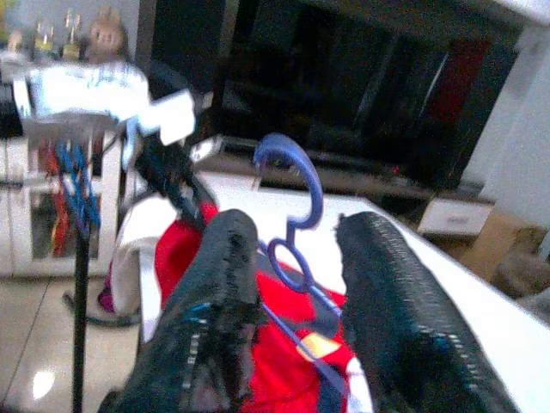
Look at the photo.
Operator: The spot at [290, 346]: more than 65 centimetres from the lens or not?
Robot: No
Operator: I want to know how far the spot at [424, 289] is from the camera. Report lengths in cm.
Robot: 6.4 centimetres
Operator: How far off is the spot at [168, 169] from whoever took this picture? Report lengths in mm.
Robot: 342 millimetres
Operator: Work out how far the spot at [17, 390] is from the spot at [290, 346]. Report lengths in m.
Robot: 1.054 metres
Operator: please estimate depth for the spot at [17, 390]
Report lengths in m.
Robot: 0.985 metres
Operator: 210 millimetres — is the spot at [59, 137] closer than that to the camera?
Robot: No
